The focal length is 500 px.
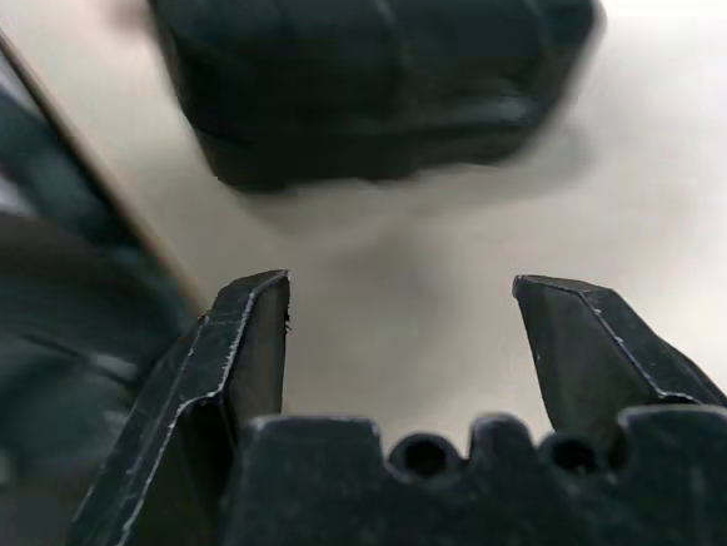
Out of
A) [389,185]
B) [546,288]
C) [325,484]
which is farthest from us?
[389,185]

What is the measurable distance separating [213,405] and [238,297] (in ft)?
0.074

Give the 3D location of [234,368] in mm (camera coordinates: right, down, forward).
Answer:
(-16, 12, 63)

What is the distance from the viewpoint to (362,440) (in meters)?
0.057

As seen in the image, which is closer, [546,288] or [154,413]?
[154,413]

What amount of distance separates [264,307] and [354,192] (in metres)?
0.093

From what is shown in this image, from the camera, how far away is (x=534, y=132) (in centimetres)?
17.1

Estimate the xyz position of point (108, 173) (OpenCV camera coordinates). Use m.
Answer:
(-0.082, -0.032, 0.161)

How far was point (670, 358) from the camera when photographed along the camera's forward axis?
0.064m

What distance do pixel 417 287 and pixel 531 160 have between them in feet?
0.236

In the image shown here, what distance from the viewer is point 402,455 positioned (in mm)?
58

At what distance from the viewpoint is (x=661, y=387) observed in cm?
6.0

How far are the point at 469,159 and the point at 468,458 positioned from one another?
0.132m

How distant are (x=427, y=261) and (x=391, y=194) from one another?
0.029 m

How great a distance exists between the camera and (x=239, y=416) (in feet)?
0.210

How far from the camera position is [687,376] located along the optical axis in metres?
0.062

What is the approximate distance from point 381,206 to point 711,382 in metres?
0.115

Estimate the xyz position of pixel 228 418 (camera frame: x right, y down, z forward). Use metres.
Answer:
(-0.016, 0.018, 0.061)

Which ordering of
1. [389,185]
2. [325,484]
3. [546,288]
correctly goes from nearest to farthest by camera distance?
[325,484] → [546,288] → [389,185]

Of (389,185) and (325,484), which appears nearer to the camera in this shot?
(325,484)

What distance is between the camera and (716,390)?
60mm

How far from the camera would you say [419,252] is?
0.506 feet
